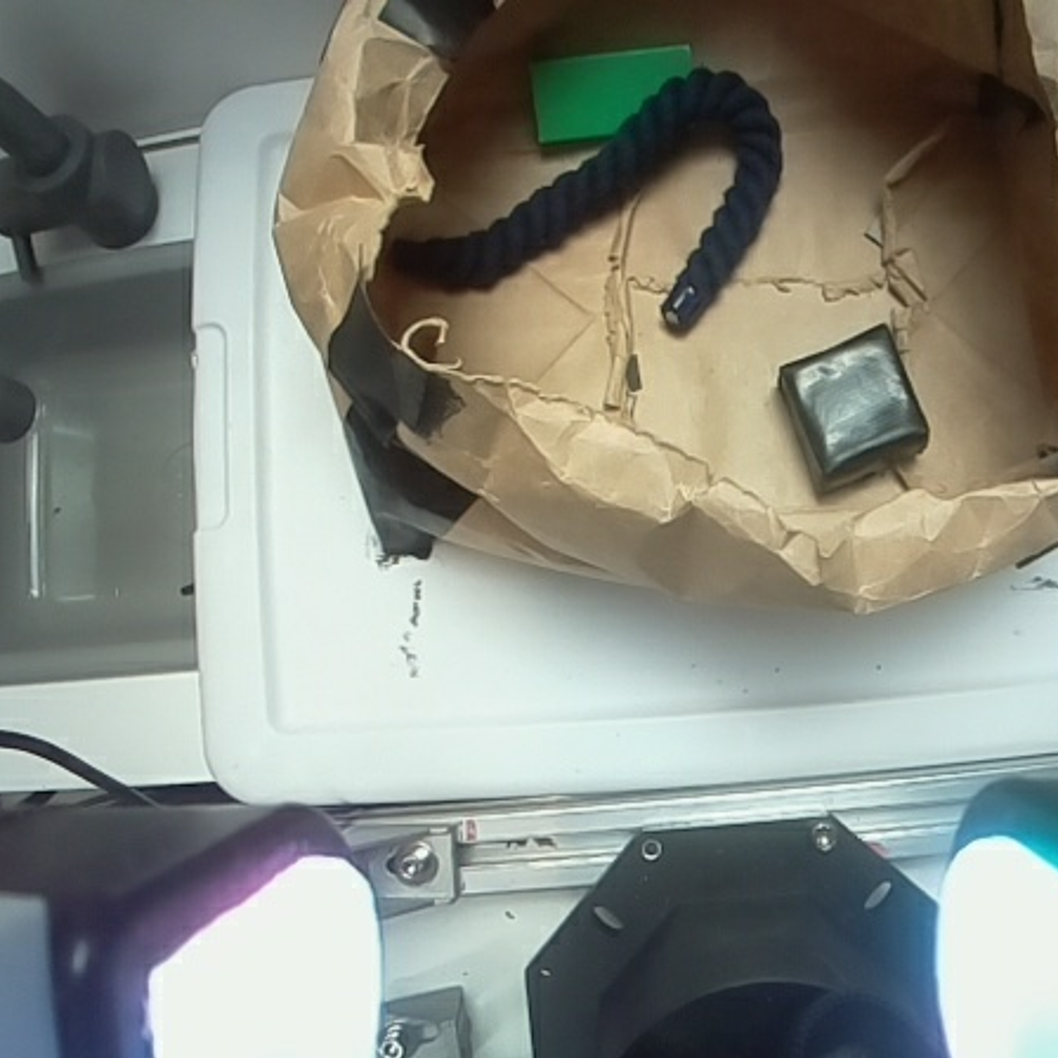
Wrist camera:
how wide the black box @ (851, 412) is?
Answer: Just about 43 millimetres.
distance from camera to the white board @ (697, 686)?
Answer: Approximately 291 millimetres.
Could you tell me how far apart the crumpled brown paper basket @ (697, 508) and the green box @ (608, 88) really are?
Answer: Close to 210 millimetres.
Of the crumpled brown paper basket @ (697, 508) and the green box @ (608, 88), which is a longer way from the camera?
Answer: The green box, by depth.
